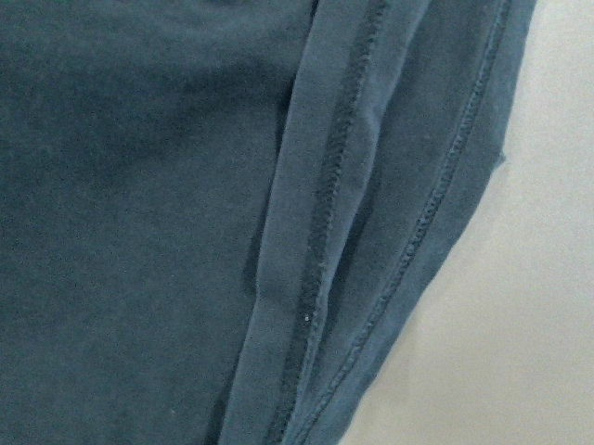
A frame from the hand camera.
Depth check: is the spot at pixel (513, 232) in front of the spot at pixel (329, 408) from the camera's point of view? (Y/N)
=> N
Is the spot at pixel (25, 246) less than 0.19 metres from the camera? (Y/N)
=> Y
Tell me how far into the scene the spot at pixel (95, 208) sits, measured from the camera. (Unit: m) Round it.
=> ~0.13 metres
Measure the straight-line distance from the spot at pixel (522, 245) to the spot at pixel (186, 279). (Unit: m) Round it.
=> ~0.14 metres
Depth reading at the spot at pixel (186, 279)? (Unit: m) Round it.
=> ~0.14 metres
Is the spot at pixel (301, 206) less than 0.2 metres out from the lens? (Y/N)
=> Y
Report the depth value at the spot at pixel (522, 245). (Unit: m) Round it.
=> ~0.18 metres
